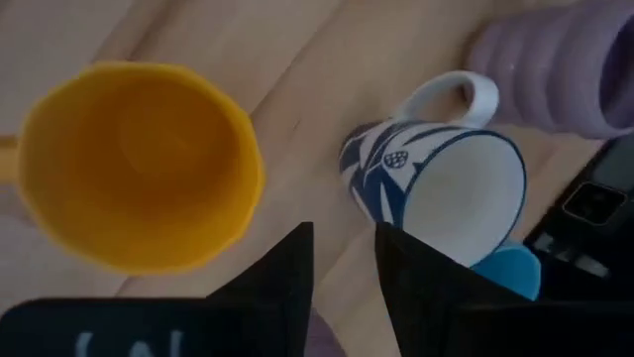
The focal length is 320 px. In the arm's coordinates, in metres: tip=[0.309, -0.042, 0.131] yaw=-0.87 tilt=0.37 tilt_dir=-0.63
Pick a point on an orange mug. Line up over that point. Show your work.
Orange mug: at (139, 163)
Where the gripper would land: (265, 160)
Gap right in the picture ≈ -0.084 m
Gap up in the picture ≈ 0.006 m
Picture right, in the arm's axes = (cos(yaw), sin(yaw)) = (cos(-0.87), sin(-0.87)) = (0.645, -0.764)
Picture up, in the arm's axes = (-sin(yaw), cos(yaw)) = (0.764, 0.645)
Move = gap right × picture right + gap up × picture up = -0.084 × (0.645, -0.764) + 0.006 × (0.764, 0.645) = (-0.050, 0.068) m
New position = tip + move = (0.309, -0.042) + (-0.050, 0.068) = (0.259, 0.026) m
Length of the move = √((-0.050)² + 0.068²) = 0.084 m
Already lined up (within 0.02 m)? 0.084 ≥ 0.02, so no
